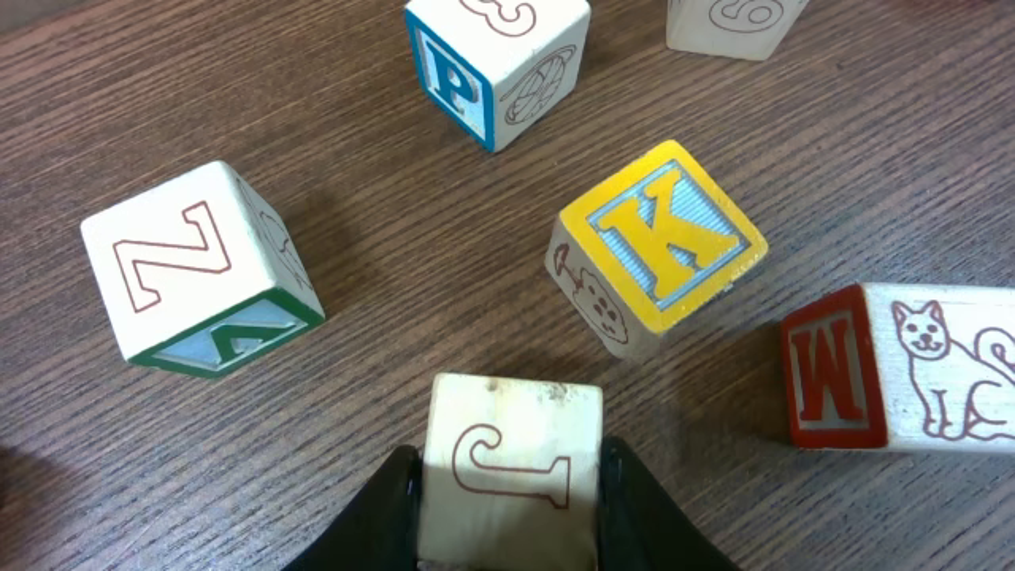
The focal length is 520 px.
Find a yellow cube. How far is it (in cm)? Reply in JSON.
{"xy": [657, 240], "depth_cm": 9.7}
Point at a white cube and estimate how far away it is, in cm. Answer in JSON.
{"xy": [210, 298], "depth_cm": 9.5}
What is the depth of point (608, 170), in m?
0.14
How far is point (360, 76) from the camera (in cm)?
14.4
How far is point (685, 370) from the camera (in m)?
0.12
